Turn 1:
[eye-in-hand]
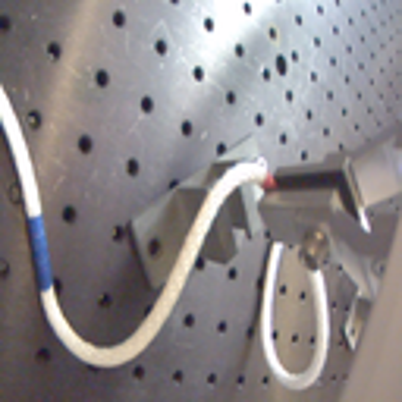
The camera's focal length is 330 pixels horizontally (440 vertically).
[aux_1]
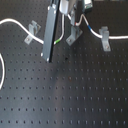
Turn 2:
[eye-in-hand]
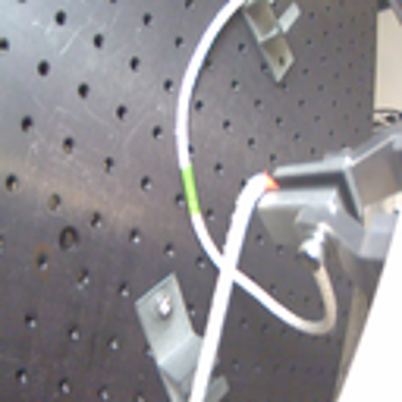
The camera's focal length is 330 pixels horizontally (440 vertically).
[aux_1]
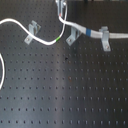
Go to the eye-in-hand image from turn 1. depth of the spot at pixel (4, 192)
11.6 centimeters
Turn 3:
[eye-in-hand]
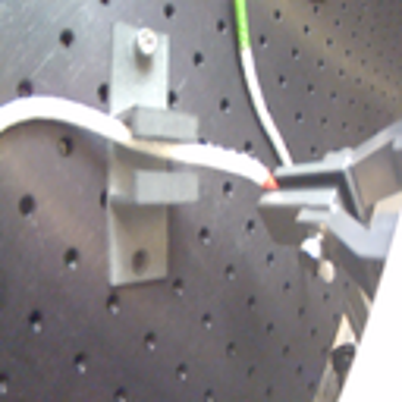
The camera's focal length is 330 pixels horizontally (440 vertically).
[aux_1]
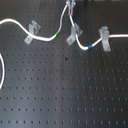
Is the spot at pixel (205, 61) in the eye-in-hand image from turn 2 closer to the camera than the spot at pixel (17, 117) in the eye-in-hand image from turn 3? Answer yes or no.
no
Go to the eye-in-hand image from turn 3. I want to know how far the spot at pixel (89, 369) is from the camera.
12.9 centimeters
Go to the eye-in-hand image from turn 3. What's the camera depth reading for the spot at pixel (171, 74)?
15.3 centimeters
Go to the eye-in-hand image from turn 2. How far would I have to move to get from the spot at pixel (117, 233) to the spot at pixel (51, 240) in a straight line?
3.7 centimeters
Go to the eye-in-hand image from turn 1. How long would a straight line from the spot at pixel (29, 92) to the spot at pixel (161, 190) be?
7.1 centimeters
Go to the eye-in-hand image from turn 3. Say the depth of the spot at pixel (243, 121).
18.4 centimeters
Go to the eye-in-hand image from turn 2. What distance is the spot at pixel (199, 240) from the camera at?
21.2 centimeters
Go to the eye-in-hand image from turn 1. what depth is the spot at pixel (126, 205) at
14.9 centimeters
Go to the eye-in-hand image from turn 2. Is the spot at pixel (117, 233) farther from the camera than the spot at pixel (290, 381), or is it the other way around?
the spot at pixel (290, 381)
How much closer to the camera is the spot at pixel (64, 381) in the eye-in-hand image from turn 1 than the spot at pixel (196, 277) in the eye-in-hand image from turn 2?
7.9 centimeters
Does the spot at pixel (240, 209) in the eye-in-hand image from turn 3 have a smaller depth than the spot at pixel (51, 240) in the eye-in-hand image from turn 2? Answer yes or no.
no
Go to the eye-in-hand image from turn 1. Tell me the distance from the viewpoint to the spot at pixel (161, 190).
15.9 centimeters
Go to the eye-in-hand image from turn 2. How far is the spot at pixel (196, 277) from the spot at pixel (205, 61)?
10.9 centimeters
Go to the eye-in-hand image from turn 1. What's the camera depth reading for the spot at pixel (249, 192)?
15.7 centimeters
